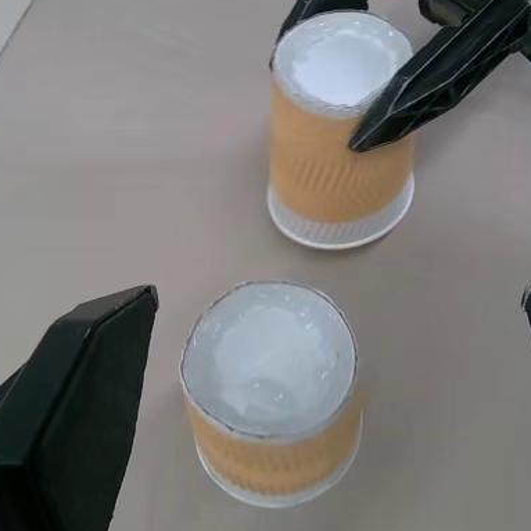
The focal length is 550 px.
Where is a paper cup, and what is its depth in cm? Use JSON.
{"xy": [269, 359], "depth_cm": 16.5}
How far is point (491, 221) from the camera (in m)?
0.280
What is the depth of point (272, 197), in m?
0.273
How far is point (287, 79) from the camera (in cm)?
21.0
